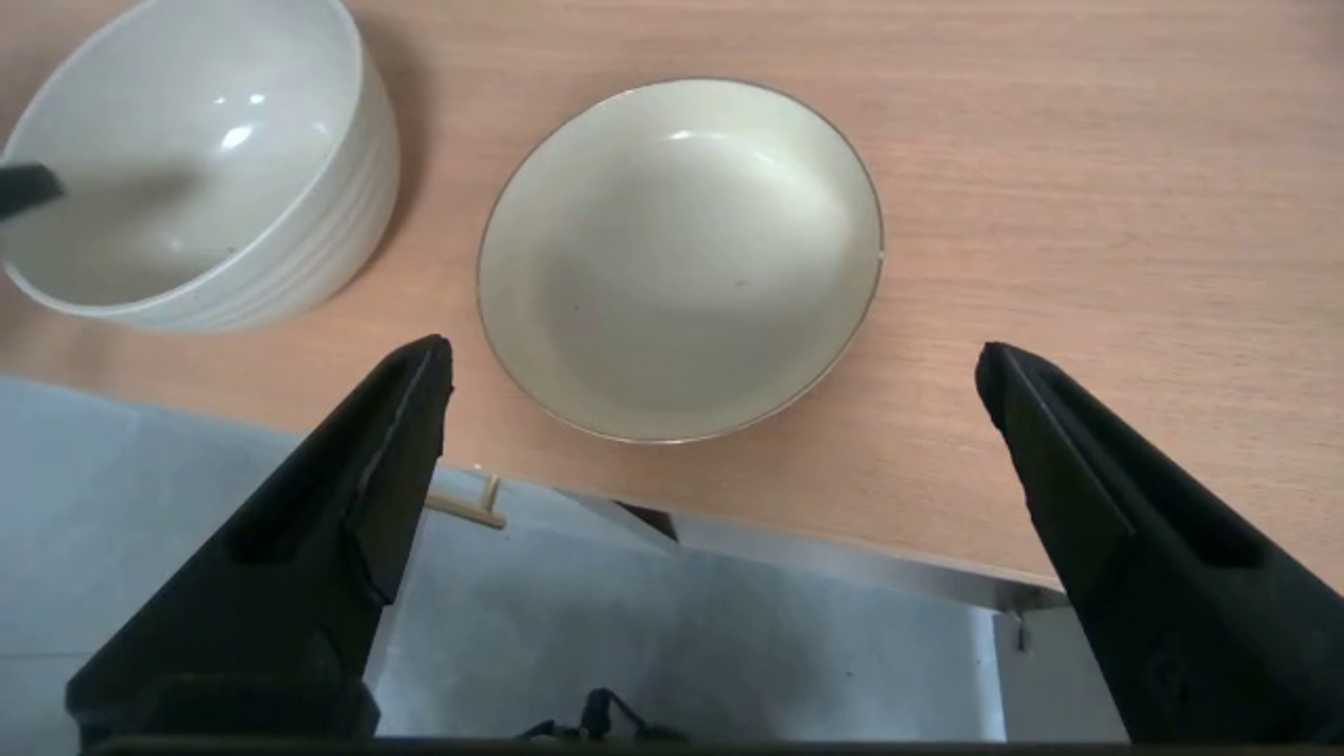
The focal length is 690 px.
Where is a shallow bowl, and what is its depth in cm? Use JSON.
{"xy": [683, 250], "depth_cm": 25.4}
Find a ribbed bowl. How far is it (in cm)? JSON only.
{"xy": [200, 156], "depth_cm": 28.8}
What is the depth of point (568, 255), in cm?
26.3
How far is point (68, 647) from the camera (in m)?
0.573
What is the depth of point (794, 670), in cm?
88.4
